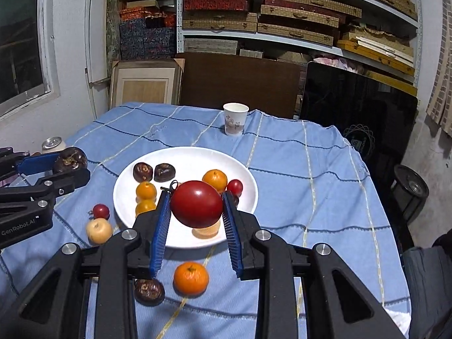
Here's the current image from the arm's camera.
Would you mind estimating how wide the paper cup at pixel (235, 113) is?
Somewhere near 0.060 metres.
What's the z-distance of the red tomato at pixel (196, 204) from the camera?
I'd say 0.108 metres.
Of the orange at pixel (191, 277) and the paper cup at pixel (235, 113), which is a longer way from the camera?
The paper cup.
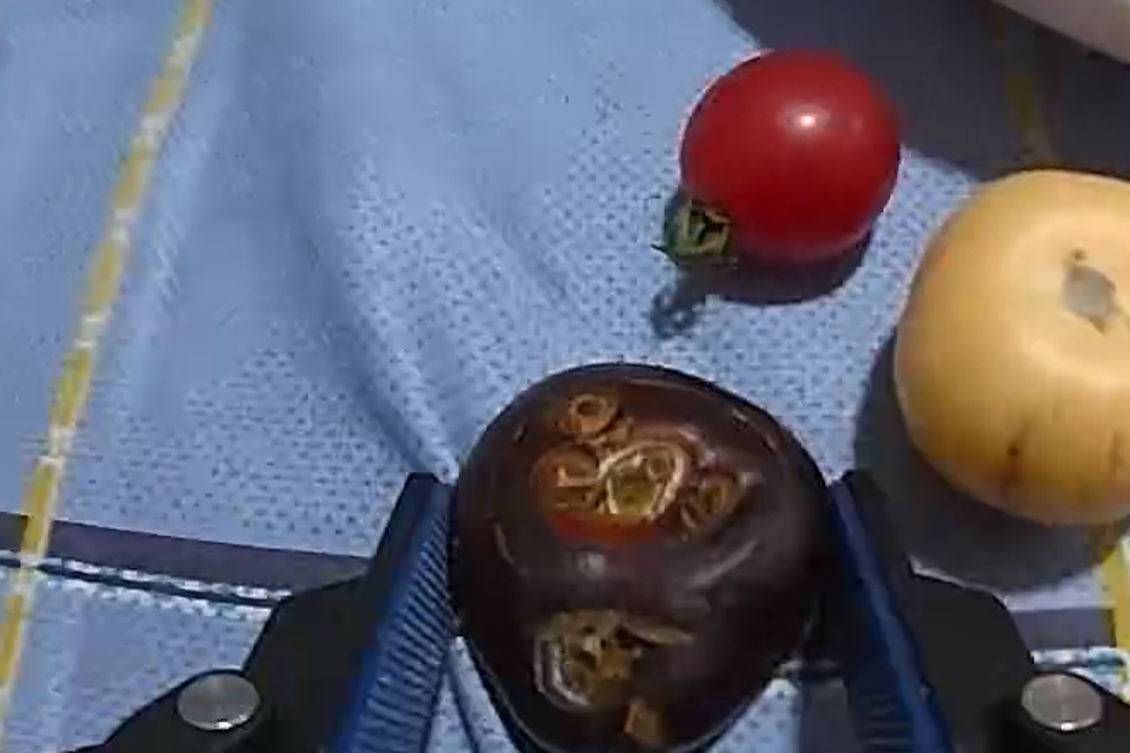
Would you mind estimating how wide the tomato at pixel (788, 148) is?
Somewhere near 0.029 metres.
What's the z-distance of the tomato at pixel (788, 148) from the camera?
I'd say 0.134 metres.
